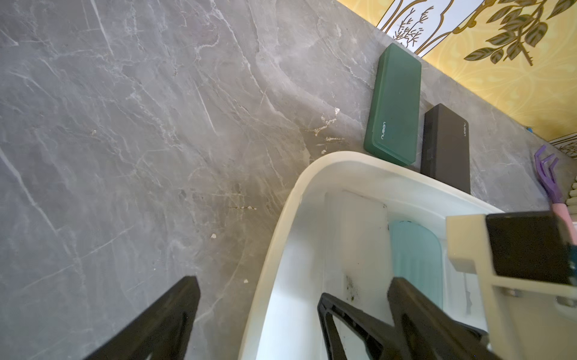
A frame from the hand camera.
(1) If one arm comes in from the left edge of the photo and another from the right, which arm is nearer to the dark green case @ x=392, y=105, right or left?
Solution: right
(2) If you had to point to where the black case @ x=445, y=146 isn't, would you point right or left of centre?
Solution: left
